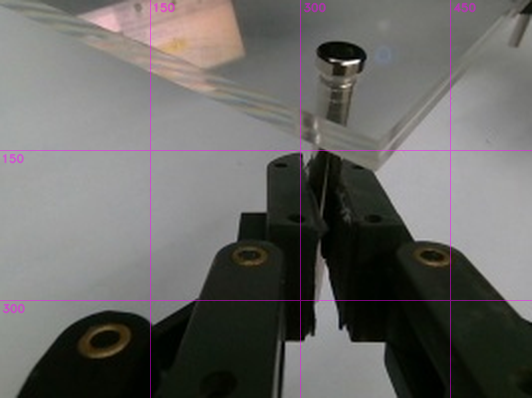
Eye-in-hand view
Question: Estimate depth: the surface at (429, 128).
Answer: 233 mm.

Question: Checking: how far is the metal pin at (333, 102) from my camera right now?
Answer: 85 mm.

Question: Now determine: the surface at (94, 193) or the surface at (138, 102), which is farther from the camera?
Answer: The surface at (138, 102).

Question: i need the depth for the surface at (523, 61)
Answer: 315 mm.

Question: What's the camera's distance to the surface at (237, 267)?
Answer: 69 mm.

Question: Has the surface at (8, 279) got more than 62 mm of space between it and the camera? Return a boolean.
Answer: True

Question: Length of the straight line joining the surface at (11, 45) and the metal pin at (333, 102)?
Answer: 173 mm.

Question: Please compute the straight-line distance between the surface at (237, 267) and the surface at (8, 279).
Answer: 100 mm.

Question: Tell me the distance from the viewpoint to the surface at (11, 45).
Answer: 193 mm.

